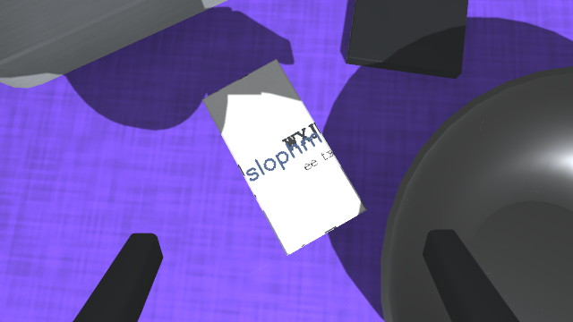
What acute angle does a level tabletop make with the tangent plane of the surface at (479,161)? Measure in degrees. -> 38
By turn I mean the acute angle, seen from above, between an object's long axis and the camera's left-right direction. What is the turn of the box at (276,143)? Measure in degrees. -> 61
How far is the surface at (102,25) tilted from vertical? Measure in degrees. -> 1
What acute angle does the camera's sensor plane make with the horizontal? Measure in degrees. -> 10
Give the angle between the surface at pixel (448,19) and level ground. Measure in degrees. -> 0
